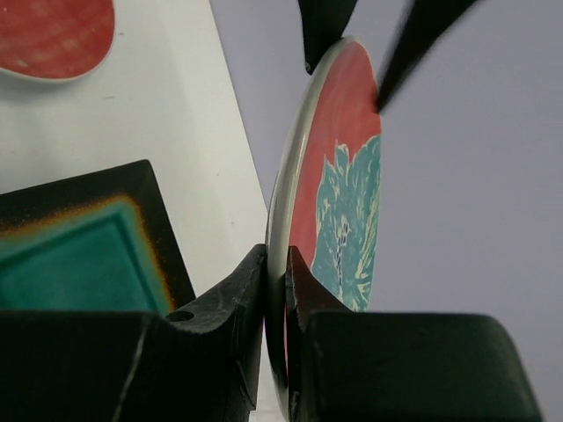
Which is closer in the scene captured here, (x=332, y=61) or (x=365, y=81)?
(x=332, y=61)

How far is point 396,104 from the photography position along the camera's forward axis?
0.57 meters

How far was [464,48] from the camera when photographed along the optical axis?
0.52 meters

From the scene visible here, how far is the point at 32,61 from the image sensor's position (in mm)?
263

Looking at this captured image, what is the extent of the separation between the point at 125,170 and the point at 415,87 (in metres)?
0.46

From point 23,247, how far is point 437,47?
0.58 metres

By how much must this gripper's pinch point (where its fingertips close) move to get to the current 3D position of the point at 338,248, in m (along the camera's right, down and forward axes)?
(0.039, 0.008, 0.084)

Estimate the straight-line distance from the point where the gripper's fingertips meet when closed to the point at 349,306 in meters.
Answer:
0.13

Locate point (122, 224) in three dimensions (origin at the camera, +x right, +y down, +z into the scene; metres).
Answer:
(-0.153, 0.015, 0.315)

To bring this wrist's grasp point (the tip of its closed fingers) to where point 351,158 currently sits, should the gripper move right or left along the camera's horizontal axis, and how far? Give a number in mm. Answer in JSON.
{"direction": "right", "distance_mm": 49}

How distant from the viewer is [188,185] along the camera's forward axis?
46.0cm

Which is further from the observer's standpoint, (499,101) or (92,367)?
(499,101)

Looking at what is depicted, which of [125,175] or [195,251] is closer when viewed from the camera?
[125,175]

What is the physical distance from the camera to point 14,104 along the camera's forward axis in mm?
265

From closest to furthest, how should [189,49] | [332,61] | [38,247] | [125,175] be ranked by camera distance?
[332,61], [38,247], [125,175], [189,49]

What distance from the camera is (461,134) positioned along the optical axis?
55.9cm

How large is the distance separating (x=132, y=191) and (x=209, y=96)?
278 millimetres

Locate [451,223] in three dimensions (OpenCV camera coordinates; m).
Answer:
(0.286, 0.027, 0.605)

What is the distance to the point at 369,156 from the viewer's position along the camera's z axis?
0.869ft

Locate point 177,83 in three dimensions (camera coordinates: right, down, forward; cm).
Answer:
(-15.4, -17.2, 47.3)

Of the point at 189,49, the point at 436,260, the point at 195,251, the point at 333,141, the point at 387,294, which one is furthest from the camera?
the point at 387,294

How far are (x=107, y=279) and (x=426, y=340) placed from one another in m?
0.32

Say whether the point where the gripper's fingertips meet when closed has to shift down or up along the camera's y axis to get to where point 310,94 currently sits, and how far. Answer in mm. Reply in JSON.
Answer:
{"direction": "up", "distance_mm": 61}

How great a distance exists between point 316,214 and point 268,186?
0.50 metres

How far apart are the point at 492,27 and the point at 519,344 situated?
0.55m

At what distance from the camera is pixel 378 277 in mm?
676

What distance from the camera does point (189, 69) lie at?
0.51 m
